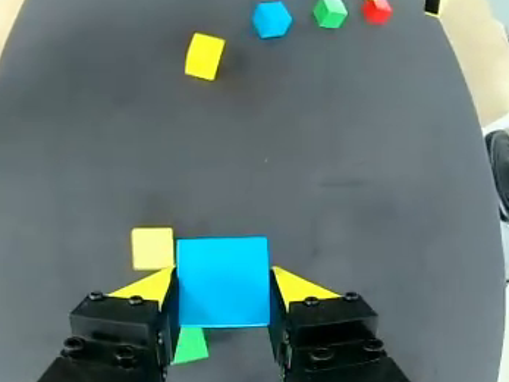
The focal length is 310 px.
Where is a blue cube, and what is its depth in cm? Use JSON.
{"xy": [273, 21], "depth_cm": 31.5}
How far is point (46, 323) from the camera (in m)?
0.199
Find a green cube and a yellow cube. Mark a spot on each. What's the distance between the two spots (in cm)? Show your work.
Green cube: at (329, 11), depth ≈ 34.0 cm
Yellow cube: at (204, 52), depth ≈ 27.9 cm
Difference across the image ≈ 16.7 cm
Depth difference = 34.0 - 27.9 = 6.1 cm
Total distance = √(difference across the image² + depth difference²) = √(16.7² + 6.1²) = 17.8 cm
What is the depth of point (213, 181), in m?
0.272
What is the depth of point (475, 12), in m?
2.079
